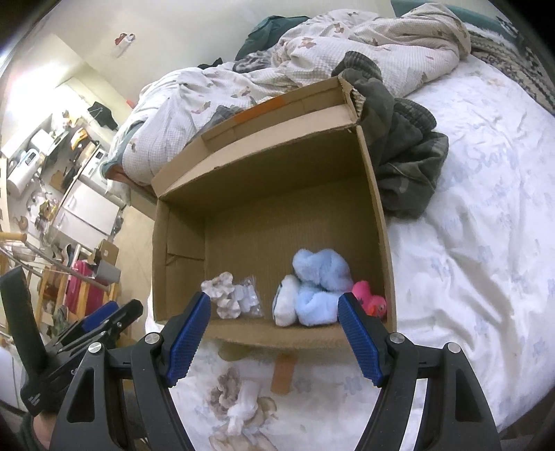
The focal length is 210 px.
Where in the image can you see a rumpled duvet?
[322, 53]

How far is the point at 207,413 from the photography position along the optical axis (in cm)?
23.4

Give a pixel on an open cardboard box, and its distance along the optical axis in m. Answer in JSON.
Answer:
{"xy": [374, 194], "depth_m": 0.153}

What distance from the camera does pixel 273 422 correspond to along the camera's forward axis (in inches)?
7.80

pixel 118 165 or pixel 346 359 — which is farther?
pixel 118 165

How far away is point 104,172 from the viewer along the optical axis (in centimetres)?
44.3

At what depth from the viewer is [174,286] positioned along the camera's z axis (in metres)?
0.286

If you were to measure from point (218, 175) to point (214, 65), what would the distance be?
4.727 ft

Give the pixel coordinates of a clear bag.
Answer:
(228, 295)

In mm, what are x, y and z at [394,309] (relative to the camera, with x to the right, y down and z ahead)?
(84, 49, 129)

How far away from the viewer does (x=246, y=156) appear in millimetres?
210

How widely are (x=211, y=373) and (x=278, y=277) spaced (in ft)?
0.607

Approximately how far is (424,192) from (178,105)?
0.734m

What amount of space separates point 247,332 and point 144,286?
145.6 centimetres

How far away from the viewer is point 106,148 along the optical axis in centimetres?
215.4

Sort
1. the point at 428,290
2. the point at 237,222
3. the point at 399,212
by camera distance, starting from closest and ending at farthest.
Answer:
1. the point at 428,290
2. the point at 399,212
3. the point at 237,222

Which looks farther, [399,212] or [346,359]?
[399,212]

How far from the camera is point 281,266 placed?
28.5cm

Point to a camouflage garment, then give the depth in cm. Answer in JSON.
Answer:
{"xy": [402, 152], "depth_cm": 22.1}

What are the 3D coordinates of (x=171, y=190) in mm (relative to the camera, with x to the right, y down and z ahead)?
(-145, -70, 267)

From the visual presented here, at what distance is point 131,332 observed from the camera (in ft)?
3.792
